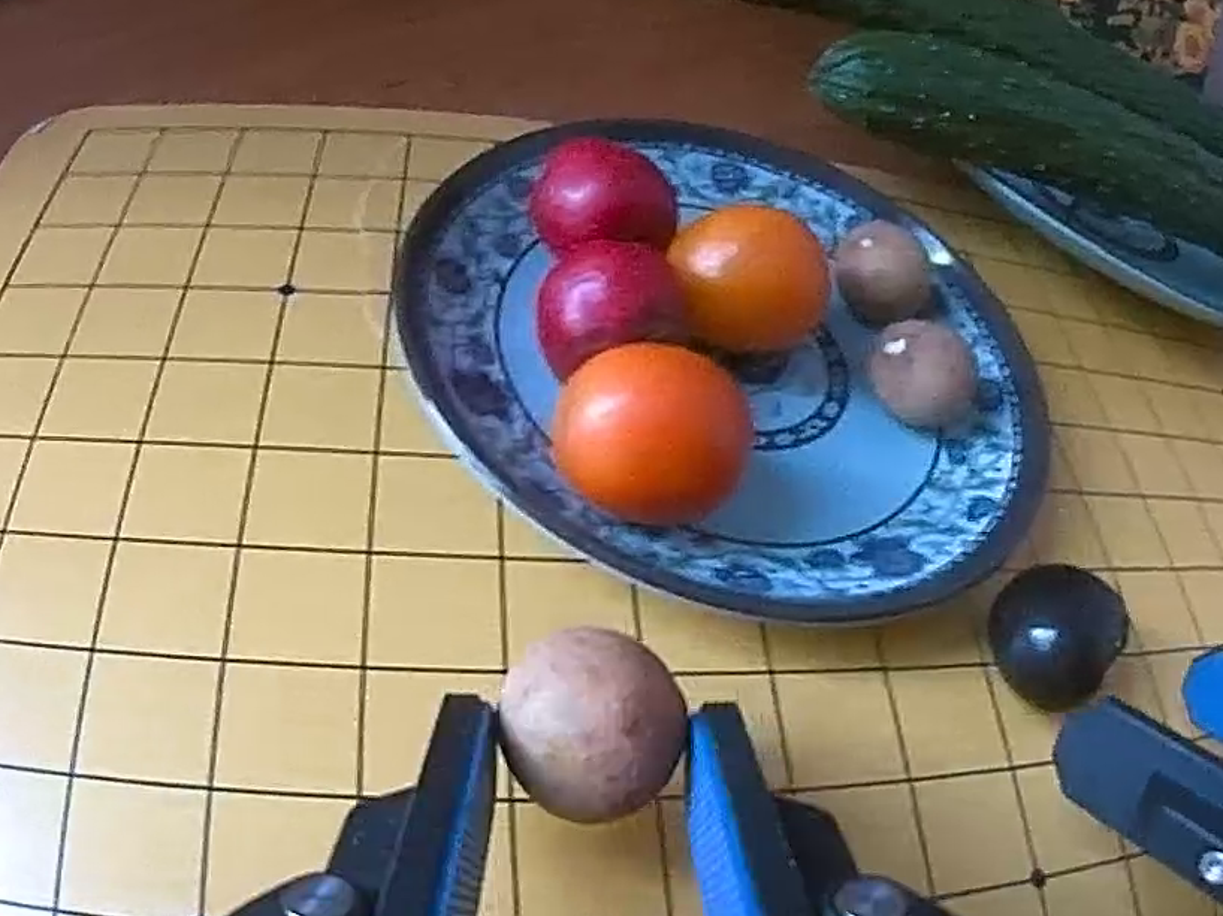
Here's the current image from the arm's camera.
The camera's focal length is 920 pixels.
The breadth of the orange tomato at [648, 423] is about 0.03 m.
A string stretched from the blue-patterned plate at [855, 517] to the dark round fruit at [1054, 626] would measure 0.05 m.
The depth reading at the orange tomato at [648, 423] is 0.15 m.
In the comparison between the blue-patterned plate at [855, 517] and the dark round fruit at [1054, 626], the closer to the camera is the dark round fruit.
